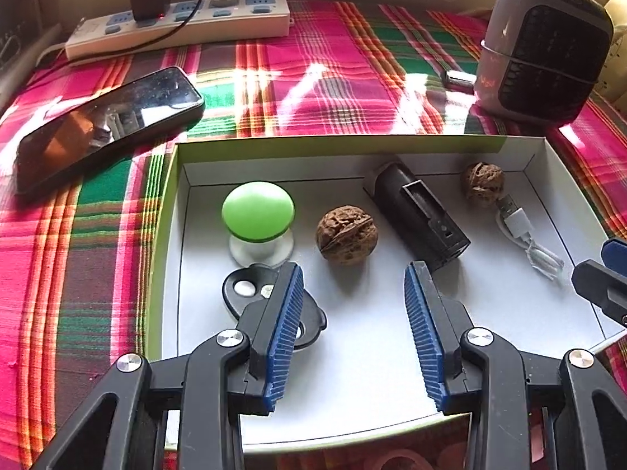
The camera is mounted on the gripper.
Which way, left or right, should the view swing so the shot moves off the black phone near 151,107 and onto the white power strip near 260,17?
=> right
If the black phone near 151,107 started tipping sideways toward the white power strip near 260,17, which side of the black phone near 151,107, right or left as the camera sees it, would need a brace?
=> right
